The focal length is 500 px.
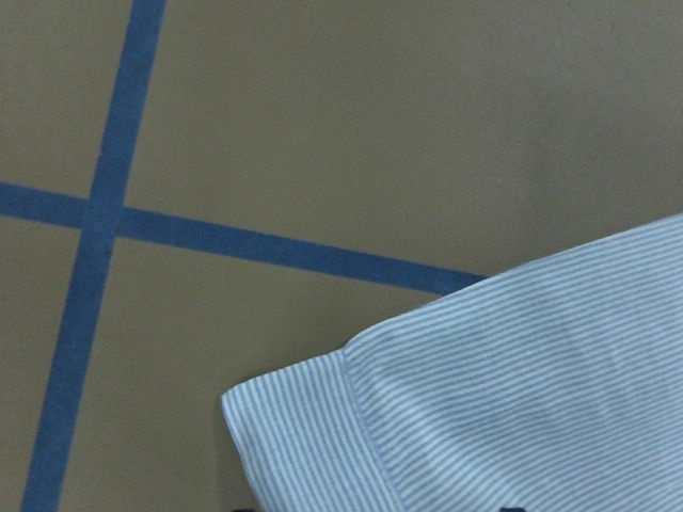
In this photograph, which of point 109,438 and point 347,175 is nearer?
point 109,438

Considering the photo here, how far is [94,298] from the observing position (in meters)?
0.154

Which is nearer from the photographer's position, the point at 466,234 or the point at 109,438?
the point at 109,438

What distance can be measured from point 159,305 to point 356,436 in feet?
0.251

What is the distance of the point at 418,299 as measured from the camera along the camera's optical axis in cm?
18.0

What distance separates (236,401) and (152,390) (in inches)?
1.05

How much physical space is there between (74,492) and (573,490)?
169 mm

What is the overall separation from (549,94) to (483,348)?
0.351 feet

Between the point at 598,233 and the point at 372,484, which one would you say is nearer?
the point at 372,484

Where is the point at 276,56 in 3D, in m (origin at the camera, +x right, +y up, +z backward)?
(-0.023, 0.071, -0.174)

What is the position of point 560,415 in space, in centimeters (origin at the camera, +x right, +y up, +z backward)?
(8.0, -5.7, -18.1)

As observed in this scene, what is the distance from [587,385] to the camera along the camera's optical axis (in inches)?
7.27

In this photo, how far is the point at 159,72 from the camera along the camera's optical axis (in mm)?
164

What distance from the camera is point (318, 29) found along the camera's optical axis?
0.178m

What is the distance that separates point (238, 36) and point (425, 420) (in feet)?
0.478

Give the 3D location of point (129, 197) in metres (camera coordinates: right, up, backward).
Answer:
(-0.068, 0.019, -0.158)

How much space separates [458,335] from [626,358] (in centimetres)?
7.1

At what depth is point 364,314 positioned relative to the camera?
17.5 centimetres

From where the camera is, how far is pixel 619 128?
0.209 meters

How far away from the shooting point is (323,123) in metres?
0.176

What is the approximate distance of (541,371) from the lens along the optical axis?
7.08 inches
